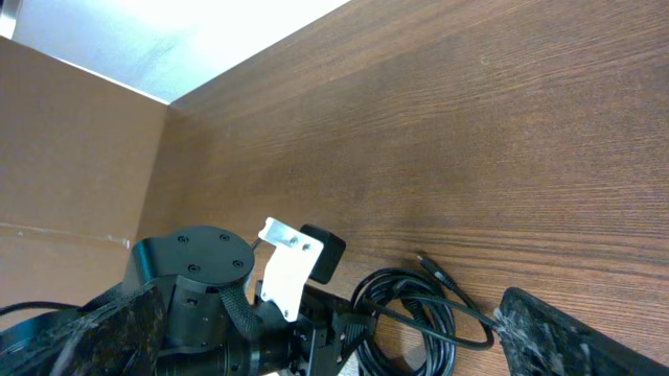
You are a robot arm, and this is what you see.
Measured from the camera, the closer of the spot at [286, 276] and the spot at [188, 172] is the spot at [286, 276].
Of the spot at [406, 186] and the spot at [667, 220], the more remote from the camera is the spot at [406, 186].
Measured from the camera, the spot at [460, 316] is 0.316 m away.
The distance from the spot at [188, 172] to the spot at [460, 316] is 0.682 m.
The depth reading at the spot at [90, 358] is 0.067 m.
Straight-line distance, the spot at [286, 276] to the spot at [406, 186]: 0.185 m.
